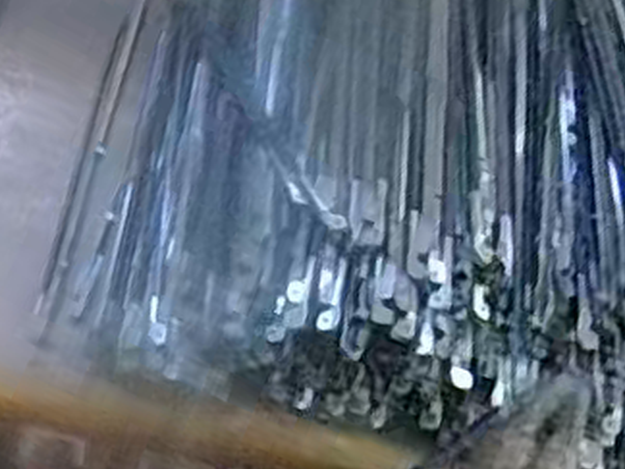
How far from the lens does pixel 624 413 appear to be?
15.89 inches

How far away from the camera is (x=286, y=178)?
0.39 m

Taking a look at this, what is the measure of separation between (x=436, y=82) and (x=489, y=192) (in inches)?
2.03

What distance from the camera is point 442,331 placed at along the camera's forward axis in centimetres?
36.8

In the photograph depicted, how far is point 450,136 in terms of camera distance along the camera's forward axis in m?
0.41

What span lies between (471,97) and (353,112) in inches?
1.78

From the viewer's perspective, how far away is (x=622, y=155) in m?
0.43

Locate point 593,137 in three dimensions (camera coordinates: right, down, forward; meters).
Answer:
(0.104, -0.037, 0.428)

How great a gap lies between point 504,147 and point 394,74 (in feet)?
0.16

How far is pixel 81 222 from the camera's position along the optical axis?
1.445 feet

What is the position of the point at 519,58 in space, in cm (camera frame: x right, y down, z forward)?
(8.0, -7.0, 43.9)

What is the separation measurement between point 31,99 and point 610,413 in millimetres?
264

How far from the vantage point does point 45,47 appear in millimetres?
479

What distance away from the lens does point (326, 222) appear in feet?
1.23

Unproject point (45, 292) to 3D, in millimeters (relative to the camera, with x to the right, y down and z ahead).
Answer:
(-107, 24, 425)

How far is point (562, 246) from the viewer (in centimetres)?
39.8
